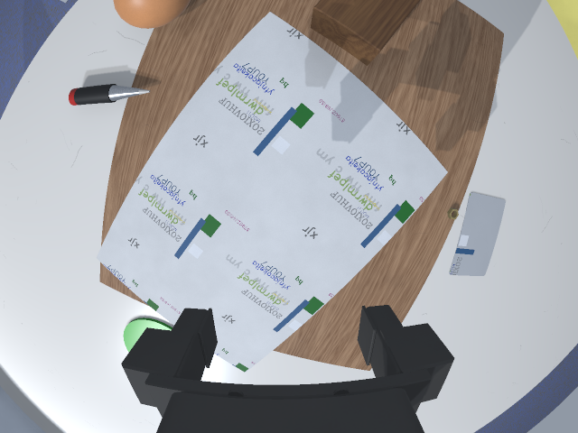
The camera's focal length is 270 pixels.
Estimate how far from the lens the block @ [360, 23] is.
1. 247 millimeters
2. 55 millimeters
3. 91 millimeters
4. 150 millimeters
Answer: 4. 150 millimeters
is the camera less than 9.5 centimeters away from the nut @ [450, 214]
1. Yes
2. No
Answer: 2. No
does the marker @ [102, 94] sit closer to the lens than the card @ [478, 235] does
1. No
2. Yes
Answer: 2. Yes
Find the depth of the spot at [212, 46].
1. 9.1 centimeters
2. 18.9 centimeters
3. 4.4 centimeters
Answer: 2. 18.9 centimeters
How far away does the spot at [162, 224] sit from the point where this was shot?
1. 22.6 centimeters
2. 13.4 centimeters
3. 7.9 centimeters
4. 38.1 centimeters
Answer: 1. 22.6 centimeters
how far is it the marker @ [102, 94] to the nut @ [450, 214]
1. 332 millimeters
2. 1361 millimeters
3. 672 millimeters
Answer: 1. 332 millimeters
